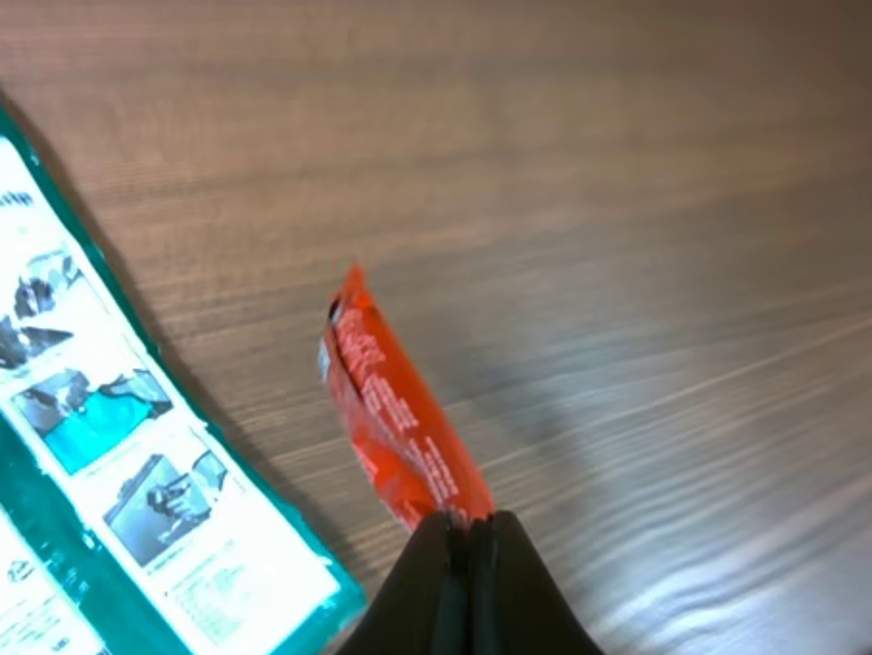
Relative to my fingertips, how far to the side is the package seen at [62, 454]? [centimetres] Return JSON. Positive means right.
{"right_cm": -16.5}
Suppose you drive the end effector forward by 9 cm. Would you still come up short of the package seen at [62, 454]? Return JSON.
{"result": true}
